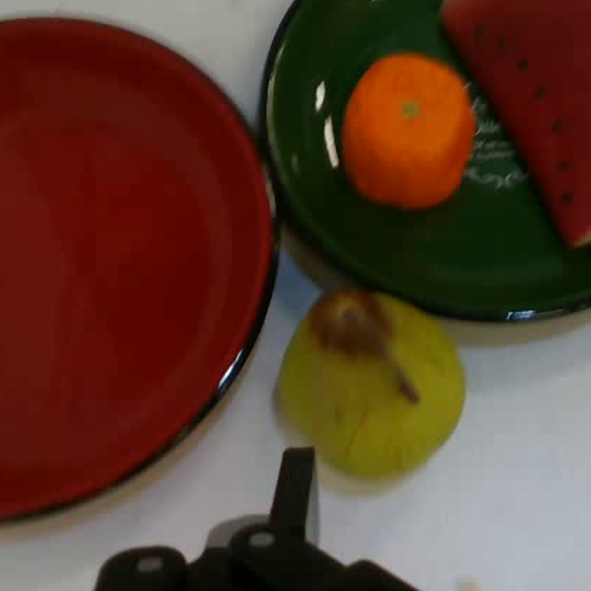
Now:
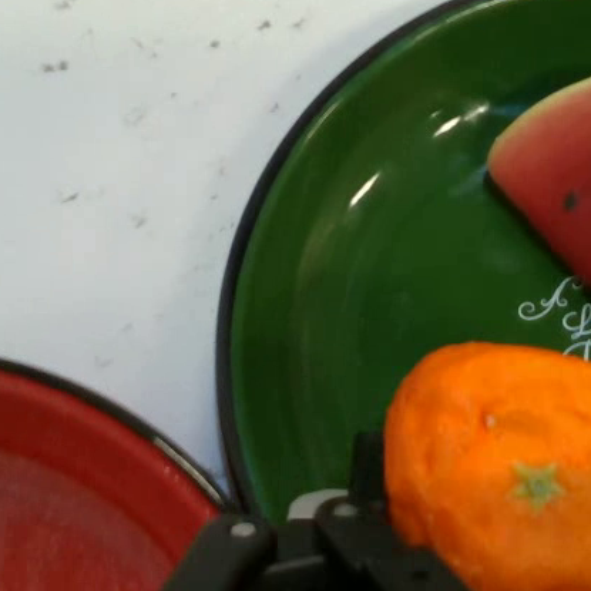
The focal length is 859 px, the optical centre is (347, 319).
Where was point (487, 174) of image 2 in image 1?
[440, 17]
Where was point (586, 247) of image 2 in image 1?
[482, 59]
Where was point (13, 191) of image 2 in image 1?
out of view
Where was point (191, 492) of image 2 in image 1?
[236, 125]
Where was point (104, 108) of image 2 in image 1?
out of view
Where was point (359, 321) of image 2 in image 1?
[347, 81]
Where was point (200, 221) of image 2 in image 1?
[268, 14]
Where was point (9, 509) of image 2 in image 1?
[131, 135]
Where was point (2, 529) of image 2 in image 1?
[125, 145]
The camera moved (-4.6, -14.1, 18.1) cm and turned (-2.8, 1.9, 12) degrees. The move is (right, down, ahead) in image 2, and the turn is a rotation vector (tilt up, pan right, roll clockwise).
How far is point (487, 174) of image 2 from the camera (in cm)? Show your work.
In image 1: (440, 17)
Lens distortion: small
Corrected for the turn = (440, 17) rotated by (2.8, -1.9, -12) degrees = (343, -40)
Disparity in y = -40 - 174 = -214 px
Pixels from centre = -40 - 319 = -359 px
Depth = (focal length * move down - pixels from centre * move ahead) / disparity = (859 * (-14.1) - (-359) * 18.1) / (-214) = (-12111.9 - (-6497.9)) / (-214) = -5614 / (-214) = 26.2 cm
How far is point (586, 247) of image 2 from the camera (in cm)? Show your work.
In image 1: (482, 59)
Lens distortion: small
Corrected for the turn = (482, 59) rotated by (2.8, -1.9, -12) degrees = (393, -6)
Disparity in y = -6 - 247 = -253 px
Pixels from centre = -6 - 319 = -325 px
Depth = (focal length * move down - pixels from centre * move ahead) / disparity = (859 * (-14.1) - (-325) * 18.1) / (-253) = (-12111.9 - (-5882.5)) / (-253) = -6229.4 / (-253) = 24.6 cm
